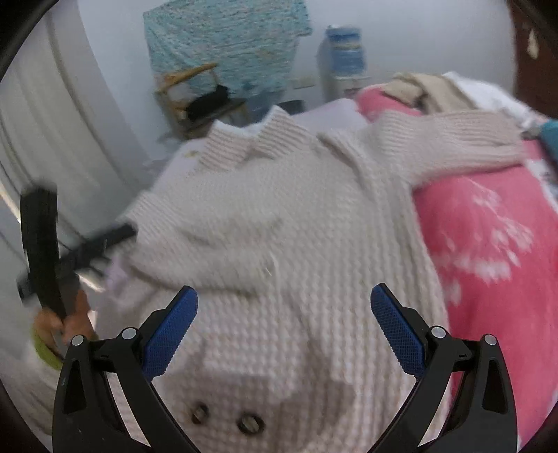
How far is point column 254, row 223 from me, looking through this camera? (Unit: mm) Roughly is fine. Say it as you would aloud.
two hundred ninety millimetres
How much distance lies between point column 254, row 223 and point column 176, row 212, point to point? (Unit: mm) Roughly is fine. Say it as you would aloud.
one hundred fifty-three millimetres
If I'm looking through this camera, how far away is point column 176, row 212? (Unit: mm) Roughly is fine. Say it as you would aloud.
three hundred thirty-seven millimetres
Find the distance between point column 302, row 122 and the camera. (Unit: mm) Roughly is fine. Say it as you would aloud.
four hundred eighty-five millimetres
